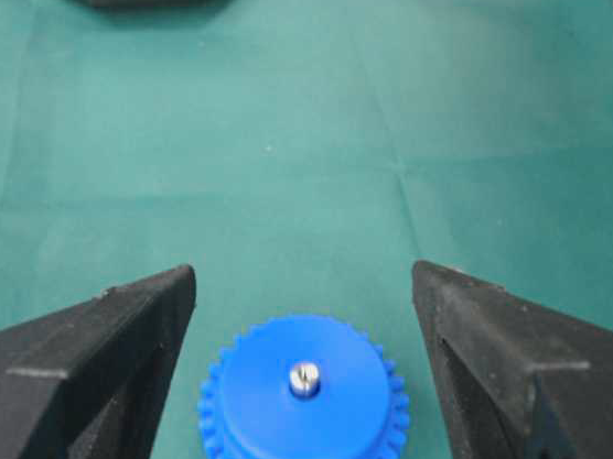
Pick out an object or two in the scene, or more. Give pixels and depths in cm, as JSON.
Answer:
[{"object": "shaft", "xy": [303, 380], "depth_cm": 28.8}]

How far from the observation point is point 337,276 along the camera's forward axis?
1.251 feet

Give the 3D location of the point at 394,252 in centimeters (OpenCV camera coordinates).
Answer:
(4.8, 1.3, 39.3)

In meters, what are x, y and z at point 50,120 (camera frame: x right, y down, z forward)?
(-0.162, -0.069, 0.456)

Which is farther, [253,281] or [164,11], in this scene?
[164,11]

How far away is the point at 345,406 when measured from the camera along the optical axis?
0.944 ft

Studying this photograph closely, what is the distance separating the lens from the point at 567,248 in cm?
39.8

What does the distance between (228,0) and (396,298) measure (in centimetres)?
29.0

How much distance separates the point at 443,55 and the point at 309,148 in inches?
5.34

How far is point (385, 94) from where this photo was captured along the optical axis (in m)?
0.48

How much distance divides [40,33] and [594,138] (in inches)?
15.19

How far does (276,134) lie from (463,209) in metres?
0.12

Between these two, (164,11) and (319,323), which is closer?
(319,323)

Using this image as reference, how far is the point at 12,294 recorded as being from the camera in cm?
37.0

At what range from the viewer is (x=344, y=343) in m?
0.31

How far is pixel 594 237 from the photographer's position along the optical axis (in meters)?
0.40

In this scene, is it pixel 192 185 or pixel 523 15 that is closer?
pixel 192 185

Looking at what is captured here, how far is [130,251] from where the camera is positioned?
38.9 cm
